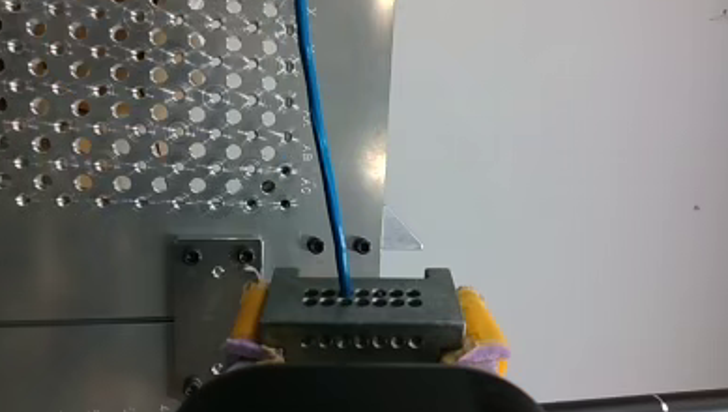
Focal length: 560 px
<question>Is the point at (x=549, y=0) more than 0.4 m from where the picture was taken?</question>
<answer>yes</answer>
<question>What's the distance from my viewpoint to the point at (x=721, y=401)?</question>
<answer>The range from the camera to the point at (x=721, y=401) is 0.47 m.</answer>
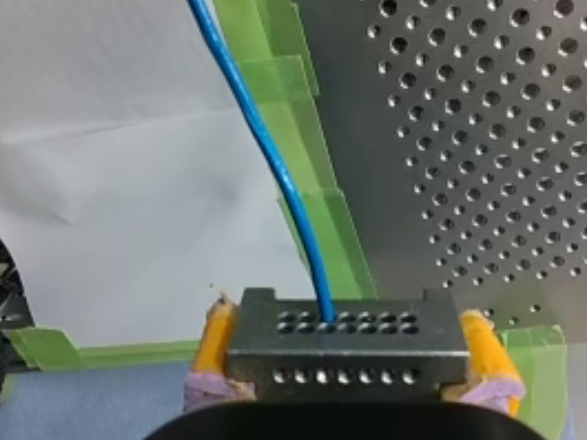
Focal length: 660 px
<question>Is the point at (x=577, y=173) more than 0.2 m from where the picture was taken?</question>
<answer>yes</answer>
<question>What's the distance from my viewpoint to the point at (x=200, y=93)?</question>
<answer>The range from the camera to the point at (x=200, y=93) is 0.39 m.</answer>
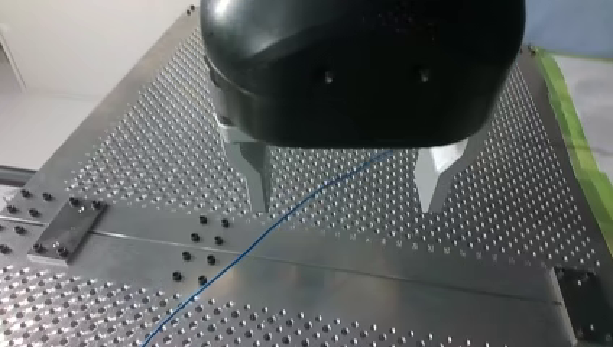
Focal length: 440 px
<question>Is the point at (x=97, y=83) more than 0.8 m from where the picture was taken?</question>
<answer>yes</answer>
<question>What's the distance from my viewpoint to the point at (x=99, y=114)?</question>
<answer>The range from the camera to the point at (x=99, y=114) is 0.73 m.</answer>
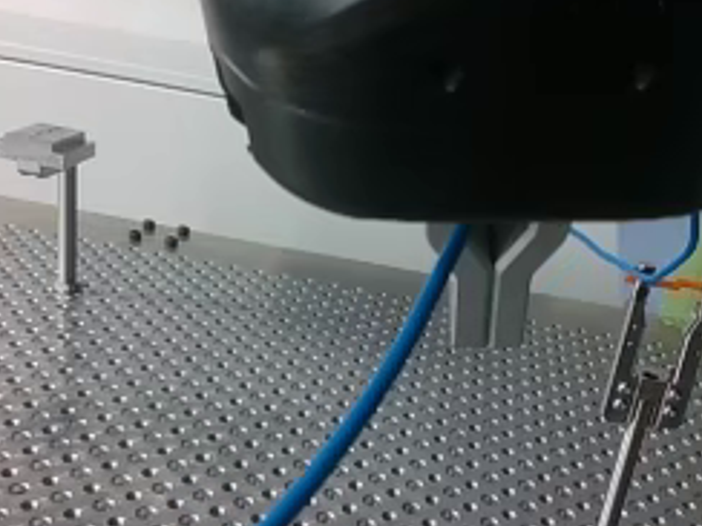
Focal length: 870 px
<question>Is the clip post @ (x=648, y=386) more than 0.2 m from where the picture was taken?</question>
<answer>yes</answer>
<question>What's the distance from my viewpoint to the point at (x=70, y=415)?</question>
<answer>The range from the camera to the point at (x=70, y=415) is 0.48 m.</answer>
